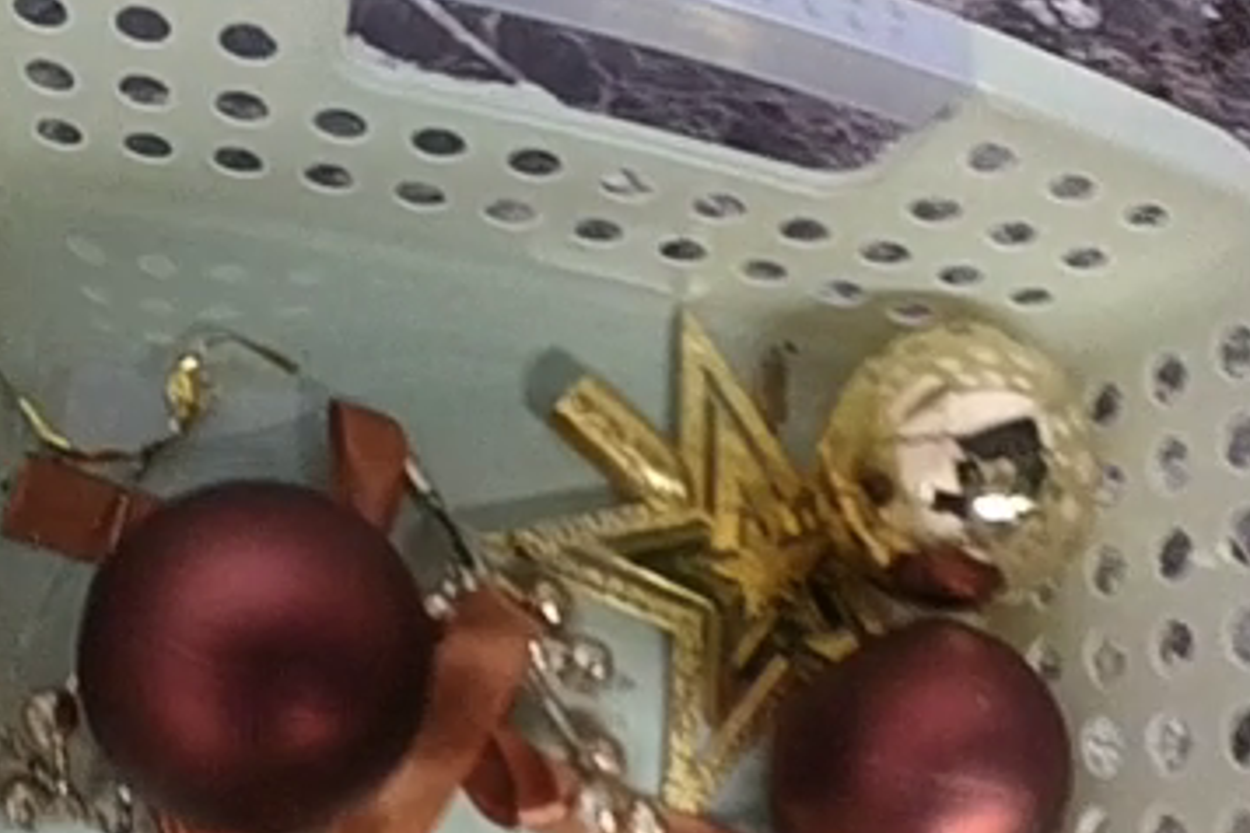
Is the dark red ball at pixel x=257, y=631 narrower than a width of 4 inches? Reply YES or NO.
YES
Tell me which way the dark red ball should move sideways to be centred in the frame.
Right
